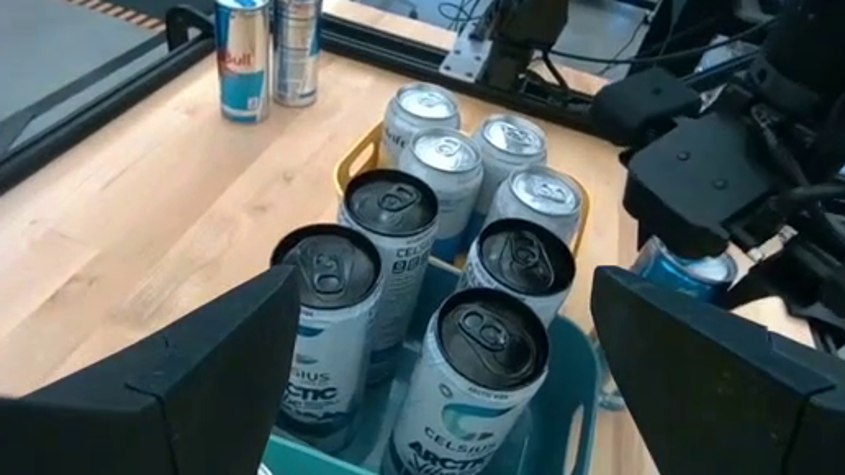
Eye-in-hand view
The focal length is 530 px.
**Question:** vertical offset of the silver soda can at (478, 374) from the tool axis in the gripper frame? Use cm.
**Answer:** 9.4 cm down.

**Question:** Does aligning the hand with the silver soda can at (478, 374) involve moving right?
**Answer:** Yes.

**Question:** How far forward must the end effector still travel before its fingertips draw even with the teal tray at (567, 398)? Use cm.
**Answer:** 18.7 cm.

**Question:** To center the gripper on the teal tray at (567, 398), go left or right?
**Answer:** Right.

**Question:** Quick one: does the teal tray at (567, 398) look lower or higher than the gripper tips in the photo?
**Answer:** Lower.

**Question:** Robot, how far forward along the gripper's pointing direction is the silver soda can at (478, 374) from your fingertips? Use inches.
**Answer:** 3.6 in.

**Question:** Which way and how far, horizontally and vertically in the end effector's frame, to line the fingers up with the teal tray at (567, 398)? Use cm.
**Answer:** 9.6 cm right and 18.8 cm down.

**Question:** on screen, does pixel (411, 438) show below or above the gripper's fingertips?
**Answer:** Below.

